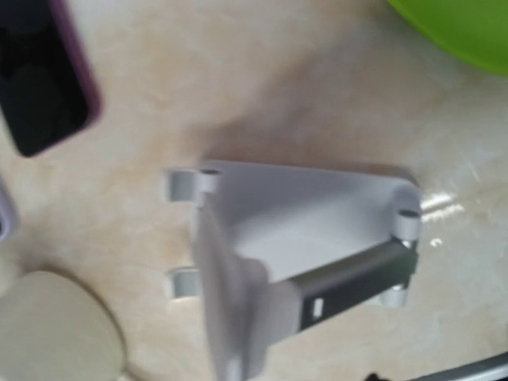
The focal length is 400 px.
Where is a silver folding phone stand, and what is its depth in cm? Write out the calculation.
Position in the image: (317, 230)
Edge pixels: (176, 270), (415, 270)
Span in pixels = 415 − 176 = 239 px
Actual span ≈ 11.0 cm
Depth = focal length × actual span ÷ span in pixels = 400 × 11.0 ÷ 239 = 18.4 cm
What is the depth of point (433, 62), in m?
0.160
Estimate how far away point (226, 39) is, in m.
0.182
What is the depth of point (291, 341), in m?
0.221
